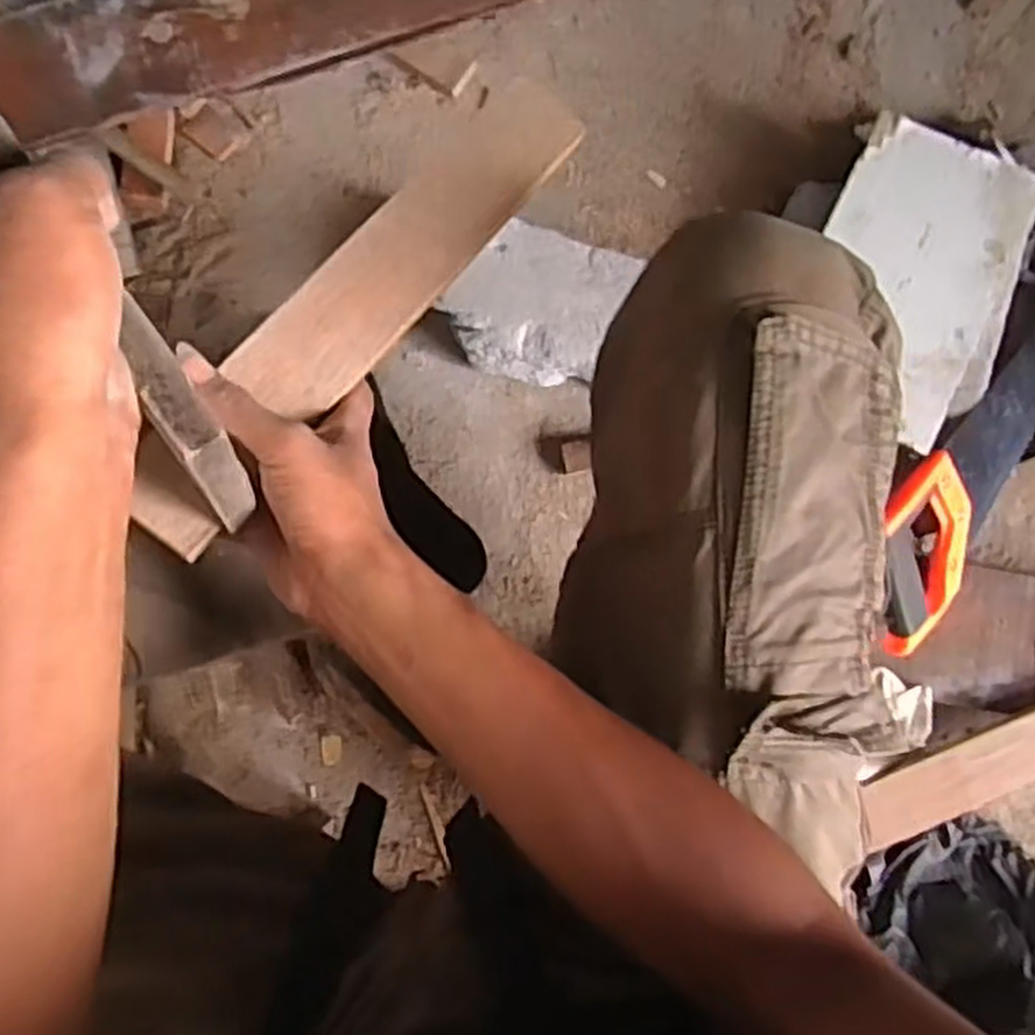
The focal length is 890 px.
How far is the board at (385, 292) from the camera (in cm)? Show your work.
Edge pixels: (549, 90), (144, 527)
True size ≈ 32.1 cm
Size in the image = √((549 - 144)² + (527 - 90)²) = 596 px
Depth = focal length × true size / size in the image = 890 × 32.1 / 596 = 47.9 cm
